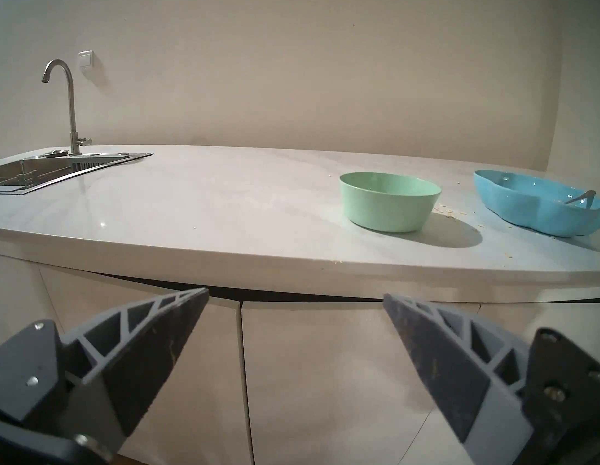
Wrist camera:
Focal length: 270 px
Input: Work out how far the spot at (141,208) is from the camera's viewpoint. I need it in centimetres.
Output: The spot at (141,208) sits about 33.3 cm away.
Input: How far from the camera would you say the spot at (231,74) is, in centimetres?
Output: The camera is 101.6 cm from the spot at (231,74).
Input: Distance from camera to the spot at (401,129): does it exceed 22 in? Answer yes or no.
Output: Yes
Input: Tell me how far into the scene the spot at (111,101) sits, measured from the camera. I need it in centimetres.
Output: That's 105.5 cm.
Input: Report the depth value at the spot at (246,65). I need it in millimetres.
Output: 1002 mm from the camera.
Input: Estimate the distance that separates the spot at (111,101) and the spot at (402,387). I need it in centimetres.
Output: Around 145.2 cm, point to point.
